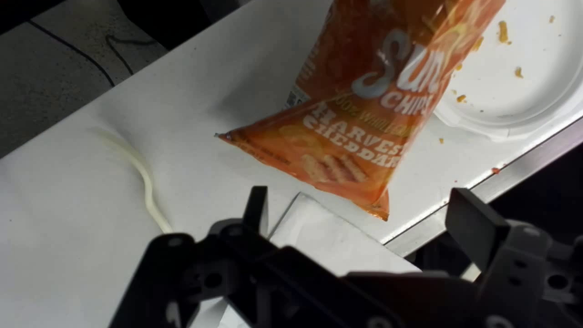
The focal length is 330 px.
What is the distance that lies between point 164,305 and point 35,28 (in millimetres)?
1348

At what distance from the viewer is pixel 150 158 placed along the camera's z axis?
0.24m

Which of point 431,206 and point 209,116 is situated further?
point 431,206

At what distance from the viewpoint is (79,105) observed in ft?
3.66

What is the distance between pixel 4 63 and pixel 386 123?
1368mm

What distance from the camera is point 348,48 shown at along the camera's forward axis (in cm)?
16.6

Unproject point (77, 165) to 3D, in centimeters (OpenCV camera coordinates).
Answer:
(-15.1, 0.0, 23.3)

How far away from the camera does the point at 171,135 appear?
236mm

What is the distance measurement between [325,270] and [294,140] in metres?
0.10

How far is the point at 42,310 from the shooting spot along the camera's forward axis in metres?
0.24

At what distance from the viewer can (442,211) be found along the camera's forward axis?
0.26 metres

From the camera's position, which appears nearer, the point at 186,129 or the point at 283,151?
the point at 283,151

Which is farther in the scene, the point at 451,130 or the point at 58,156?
the point at 451,130

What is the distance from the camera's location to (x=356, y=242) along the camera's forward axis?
0.26 m

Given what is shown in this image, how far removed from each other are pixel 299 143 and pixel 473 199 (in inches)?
3.51

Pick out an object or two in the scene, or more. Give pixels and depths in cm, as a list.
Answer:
- counter (69, 218): 23.7 cm

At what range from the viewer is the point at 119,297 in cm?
24.7

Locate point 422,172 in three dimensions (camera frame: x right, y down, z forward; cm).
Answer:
(9.9, 0.5, 25.6)
